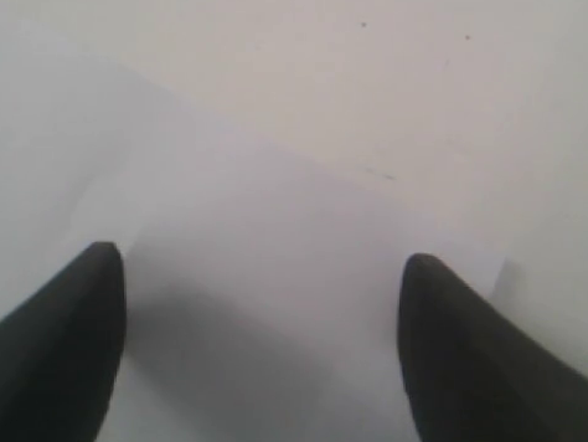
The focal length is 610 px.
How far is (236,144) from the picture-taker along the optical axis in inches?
5.24

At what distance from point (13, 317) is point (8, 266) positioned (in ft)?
0.15

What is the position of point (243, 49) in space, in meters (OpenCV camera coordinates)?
(-0.011, -0.039, 0.134)

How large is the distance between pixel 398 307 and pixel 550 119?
0.179 ft

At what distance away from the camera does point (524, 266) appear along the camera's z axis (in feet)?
0.45

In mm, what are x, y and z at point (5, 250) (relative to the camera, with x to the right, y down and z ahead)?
(-61, 6, 130)

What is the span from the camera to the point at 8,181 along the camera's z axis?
0.428 feet

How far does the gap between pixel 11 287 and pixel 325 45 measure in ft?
0.28

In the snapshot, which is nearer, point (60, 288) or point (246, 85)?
point (60, 288)

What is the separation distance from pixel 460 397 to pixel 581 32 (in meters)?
0.09

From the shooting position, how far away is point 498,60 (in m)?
0.14

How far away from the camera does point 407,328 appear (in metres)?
0.12

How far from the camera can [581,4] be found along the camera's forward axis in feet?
0.46

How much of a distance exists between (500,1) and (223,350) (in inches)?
3.90

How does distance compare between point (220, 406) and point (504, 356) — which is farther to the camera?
point (220, 406)

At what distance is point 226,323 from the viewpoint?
132 mm

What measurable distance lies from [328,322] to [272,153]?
0.04 meters

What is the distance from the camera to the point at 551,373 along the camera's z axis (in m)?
0.08

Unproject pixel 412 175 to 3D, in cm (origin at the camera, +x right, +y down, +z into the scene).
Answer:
(2.6, -1.0, 13.5)

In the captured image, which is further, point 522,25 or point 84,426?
point 522,25

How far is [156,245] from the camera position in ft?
0.43
